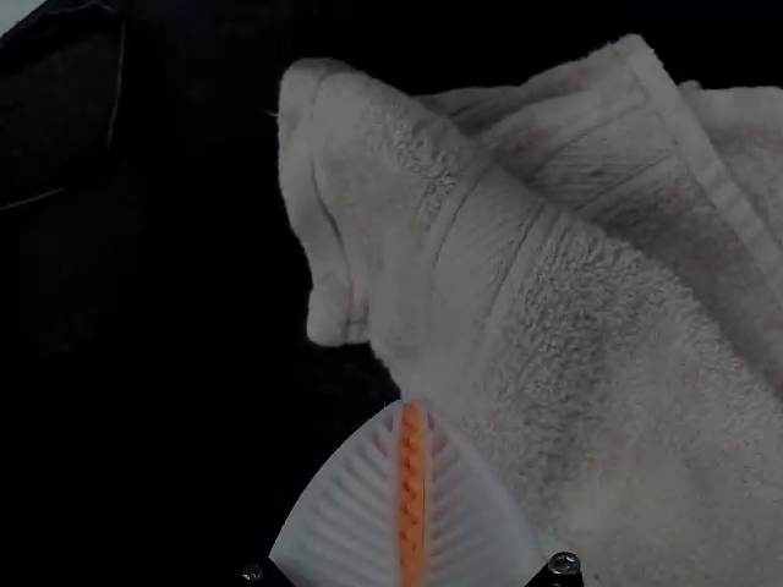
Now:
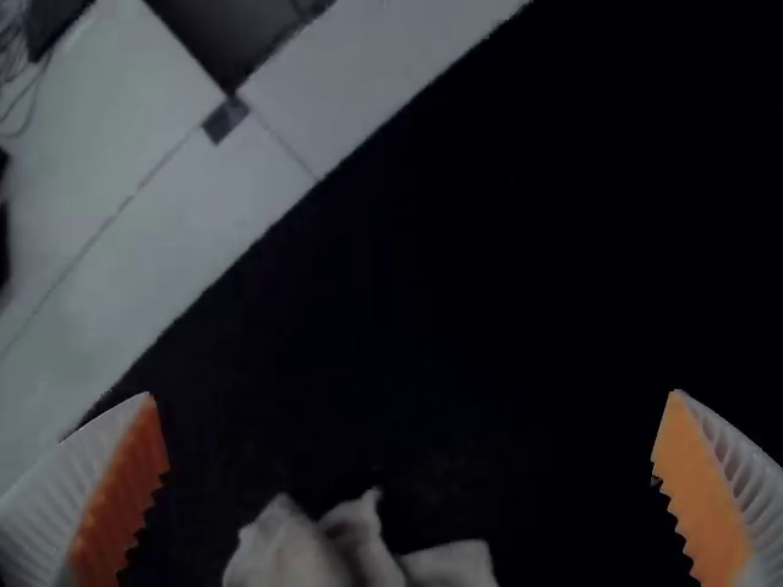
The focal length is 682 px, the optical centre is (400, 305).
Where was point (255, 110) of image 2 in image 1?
out of view
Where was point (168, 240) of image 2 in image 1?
out of view
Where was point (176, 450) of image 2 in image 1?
out of view
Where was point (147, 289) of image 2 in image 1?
out of view
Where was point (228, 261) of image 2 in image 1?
out of view
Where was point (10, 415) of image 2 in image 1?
out of view
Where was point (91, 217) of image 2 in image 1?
out of view
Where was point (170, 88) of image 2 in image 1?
out of view
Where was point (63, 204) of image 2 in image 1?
out of view
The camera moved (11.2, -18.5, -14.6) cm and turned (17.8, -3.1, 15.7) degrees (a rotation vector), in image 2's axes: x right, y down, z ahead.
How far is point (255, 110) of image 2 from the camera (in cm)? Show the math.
In image 1: out of view, so can't triangulate
Estimated depth ≈ 61.6 cm
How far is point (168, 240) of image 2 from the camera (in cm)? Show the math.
In image 1: out of view, so can't triangulate
Estimated depth ≈ 59.6 cm
